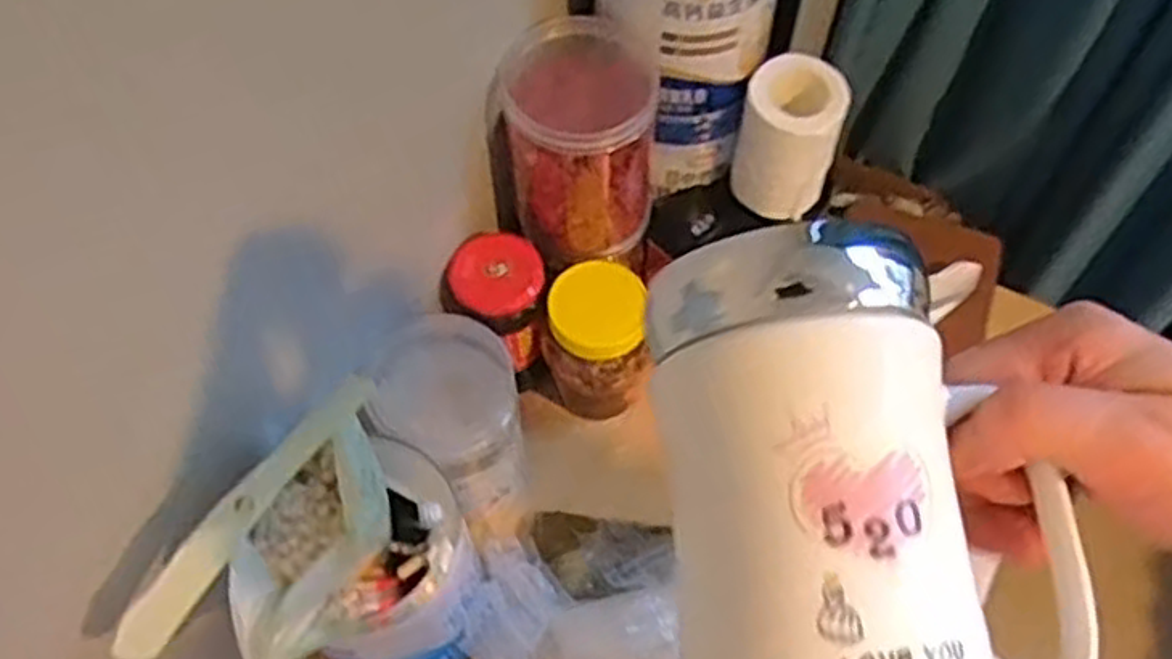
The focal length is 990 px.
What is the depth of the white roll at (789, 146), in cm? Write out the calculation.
Edge pixels: (811, 55), (762, 218)
Physical size ≈ 12.3 cm
Size in the image = √((811 - 762)² + (218 - 55)²) = 170 px
Depth = focal length · physical size / size in the image = 990 · 12.3 / 170 = 71.6 cm
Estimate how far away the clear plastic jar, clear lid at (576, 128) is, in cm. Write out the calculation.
Edge pixels: (563, 16), (563, 269)
Physical size ≈ 17.5 cm
Size in the image = 269 - 16 = 253 px
Depth = focal length · physical size / size in the image = 990 · 17.5 / 253 = 68.5 cm
